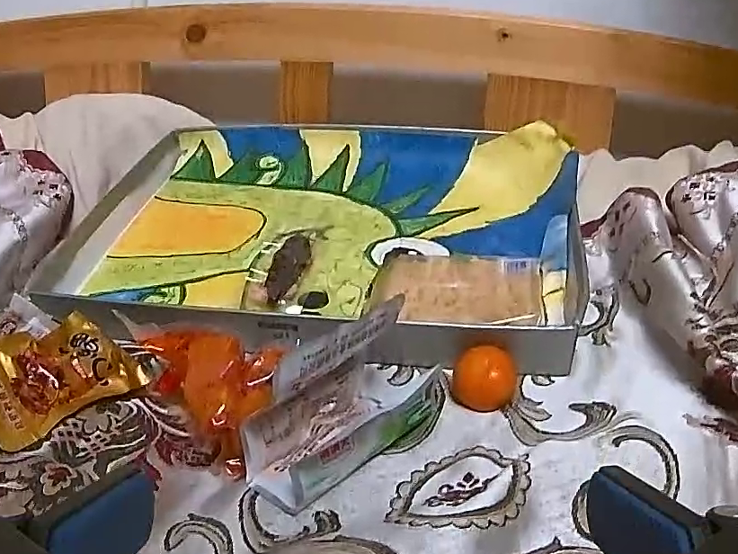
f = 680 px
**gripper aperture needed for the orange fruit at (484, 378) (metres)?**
0.034 metres.

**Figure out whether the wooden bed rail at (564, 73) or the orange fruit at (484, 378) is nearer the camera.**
The orange fruit.

